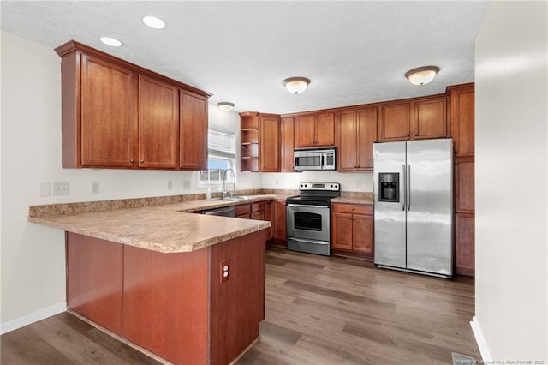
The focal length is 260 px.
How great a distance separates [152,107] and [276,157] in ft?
8.44

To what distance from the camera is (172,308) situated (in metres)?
1.75

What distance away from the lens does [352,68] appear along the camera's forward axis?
2.88m

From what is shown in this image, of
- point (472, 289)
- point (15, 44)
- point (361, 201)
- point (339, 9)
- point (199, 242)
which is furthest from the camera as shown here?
point (361, 201)

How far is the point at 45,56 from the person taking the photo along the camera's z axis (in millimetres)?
2391

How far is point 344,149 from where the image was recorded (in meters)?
4.51

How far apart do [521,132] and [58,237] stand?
3.55 m

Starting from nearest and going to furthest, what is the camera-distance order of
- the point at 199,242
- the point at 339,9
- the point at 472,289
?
the point at 199,242 < the point at 339,9 < the point at 472,289

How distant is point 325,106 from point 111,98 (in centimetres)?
316

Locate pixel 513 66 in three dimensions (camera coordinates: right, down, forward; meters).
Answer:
(1.28, -0.62, 1.41)

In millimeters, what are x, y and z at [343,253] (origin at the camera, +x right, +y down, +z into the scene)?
(1144, 1158, 4336)

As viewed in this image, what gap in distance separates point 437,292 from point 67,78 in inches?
170

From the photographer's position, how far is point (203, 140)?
364 cm

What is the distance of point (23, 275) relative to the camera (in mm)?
2273

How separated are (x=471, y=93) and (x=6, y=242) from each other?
508 cm

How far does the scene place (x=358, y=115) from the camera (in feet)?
14.4

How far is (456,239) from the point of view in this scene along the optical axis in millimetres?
3469

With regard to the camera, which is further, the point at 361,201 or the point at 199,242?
the point at 361,201

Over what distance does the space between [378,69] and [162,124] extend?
252 cm

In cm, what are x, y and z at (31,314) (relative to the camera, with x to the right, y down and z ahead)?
(-212, 115, 231)

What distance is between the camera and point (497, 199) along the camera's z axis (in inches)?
65.6

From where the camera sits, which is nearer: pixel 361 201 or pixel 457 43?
pixel 457 43
